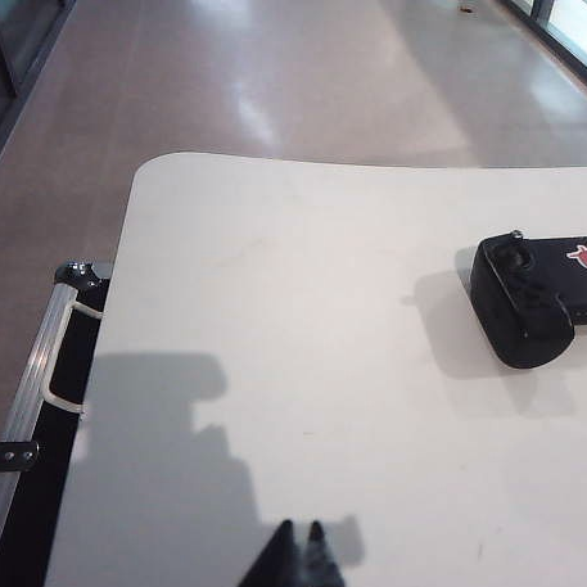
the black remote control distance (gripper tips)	33.7 cm
